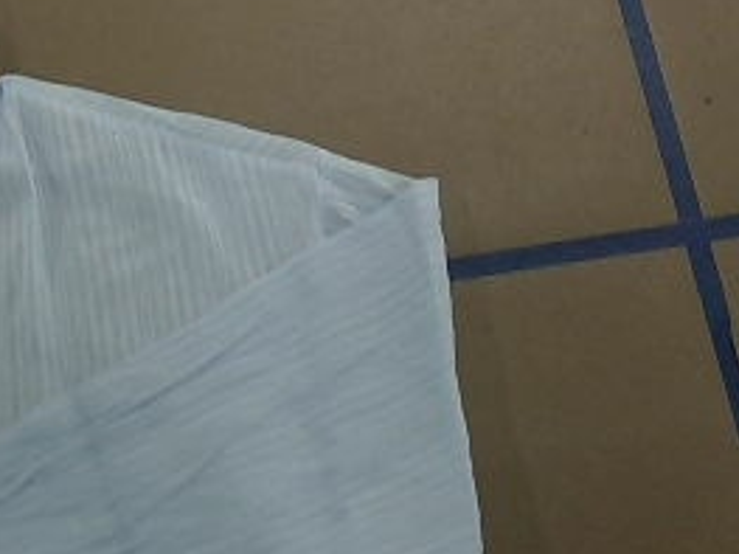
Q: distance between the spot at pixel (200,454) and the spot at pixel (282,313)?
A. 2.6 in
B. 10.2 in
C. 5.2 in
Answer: A. 2.6 in
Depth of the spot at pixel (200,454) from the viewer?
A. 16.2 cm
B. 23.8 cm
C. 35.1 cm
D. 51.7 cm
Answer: D. 51.7 cm
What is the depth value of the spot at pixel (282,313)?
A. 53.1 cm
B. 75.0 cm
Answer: A. 53.1 cm
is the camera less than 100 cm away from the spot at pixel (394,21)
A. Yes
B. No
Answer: A. Yes
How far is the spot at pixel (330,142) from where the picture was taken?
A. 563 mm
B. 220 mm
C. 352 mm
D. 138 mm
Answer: A. 563 mm
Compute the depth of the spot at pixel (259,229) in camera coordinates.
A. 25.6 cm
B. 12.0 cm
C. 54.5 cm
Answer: C. 54.5 cm
